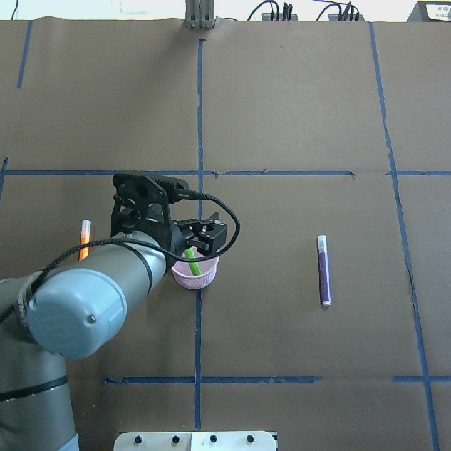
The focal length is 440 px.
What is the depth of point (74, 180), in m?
0.891
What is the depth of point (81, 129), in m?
0.932
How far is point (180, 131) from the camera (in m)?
0.930
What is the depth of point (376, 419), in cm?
73.6
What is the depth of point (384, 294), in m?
0.816
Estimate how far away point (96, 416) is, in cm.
73.5
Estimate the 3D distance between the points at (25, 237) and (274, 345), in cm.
51.1
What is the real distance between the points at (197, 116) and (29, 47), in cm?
42.4
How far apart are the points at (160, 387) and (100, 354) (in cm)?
12.0
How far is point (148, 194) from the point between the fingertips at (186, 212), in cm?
18.5
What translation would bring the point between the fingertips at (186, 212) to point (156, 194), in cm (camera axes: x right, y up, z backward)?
-2.2, 1.5, 18.6
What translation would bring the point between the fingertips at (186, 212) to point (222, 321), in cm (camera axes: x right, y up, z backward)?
5.8, -19.2, -12.1
